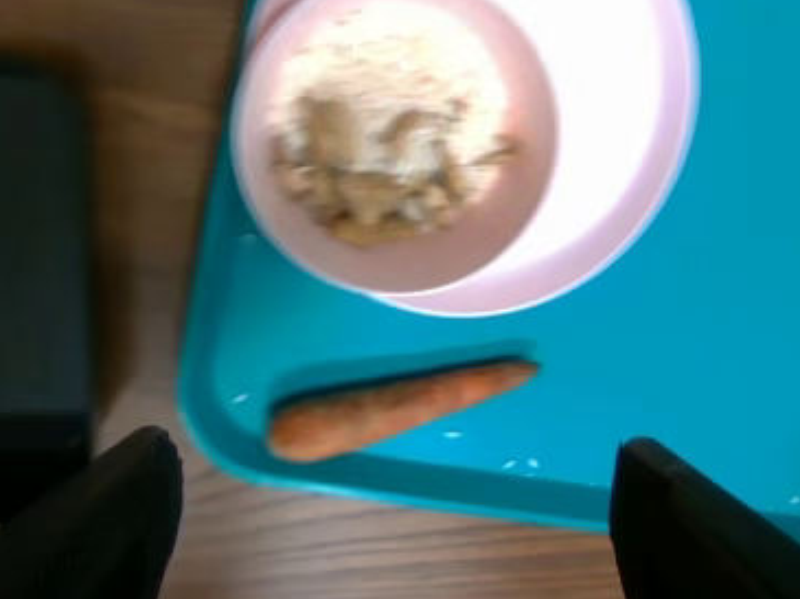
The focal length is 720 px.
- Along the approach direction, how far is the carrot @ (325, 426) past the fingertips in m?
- approx. 0.169 m
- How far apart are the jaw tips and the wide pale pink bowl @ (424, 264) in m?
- approx. 0.190 m
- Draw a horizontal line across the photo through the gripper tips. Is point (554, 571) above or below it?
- below
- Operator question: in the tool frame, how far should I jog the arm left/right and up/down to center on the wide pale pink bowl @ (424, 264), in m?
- 0.010 m right, 0.072 m down
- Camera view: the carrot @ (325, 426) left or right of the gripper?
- left
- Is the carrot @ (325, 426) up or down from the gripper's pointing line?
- down
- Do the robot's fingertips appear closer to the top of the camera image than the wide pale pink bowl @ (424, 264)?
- no
